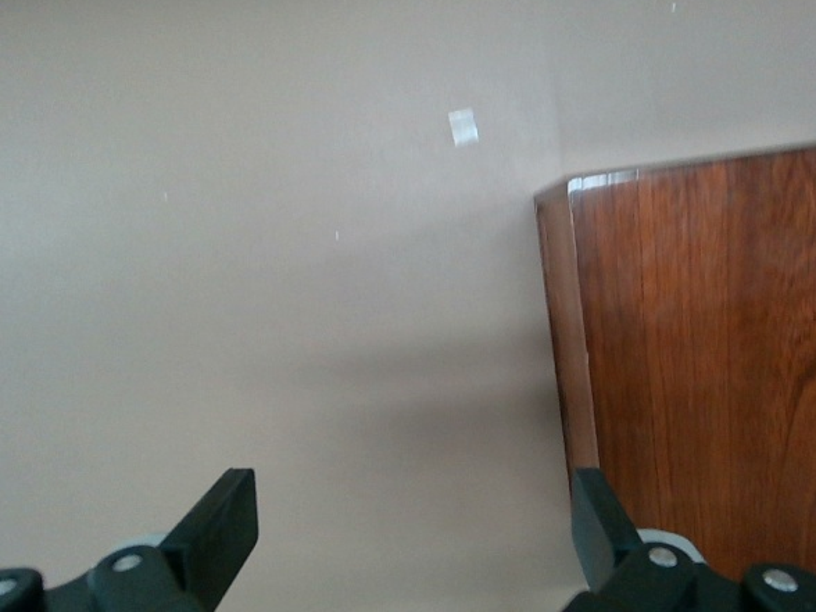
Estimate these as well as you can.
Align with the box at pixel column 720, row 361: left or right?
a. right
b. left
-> a. right
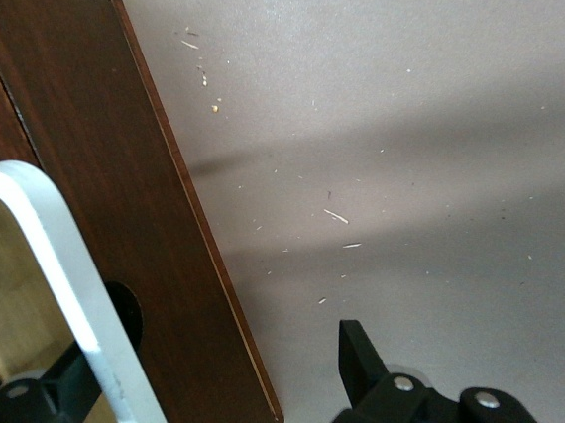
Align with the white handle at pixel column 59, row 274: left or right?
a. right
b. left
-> b. left
